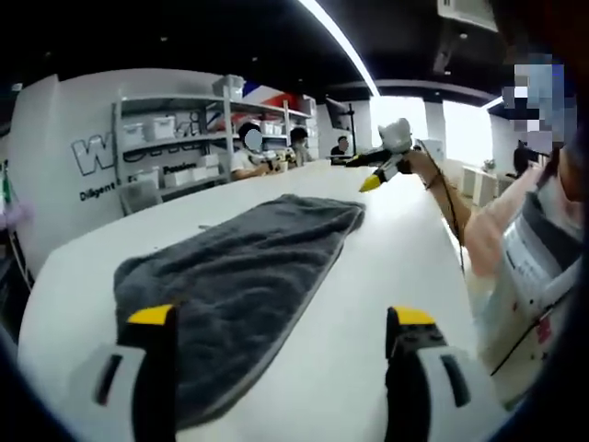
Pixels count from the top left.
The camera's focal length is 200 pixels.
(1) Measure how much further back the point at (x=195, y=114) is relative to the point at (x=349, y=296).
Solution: 2268 millimetres
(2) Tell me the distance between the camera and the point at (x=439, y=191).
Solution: 349 millimetres
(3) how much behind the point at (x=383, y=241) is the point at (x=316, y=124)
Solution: 4995 millimetres
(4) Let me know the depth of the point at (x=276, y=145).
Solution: 4074 millimetres
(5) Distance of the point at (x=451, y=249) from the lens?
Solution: 272 millimetres
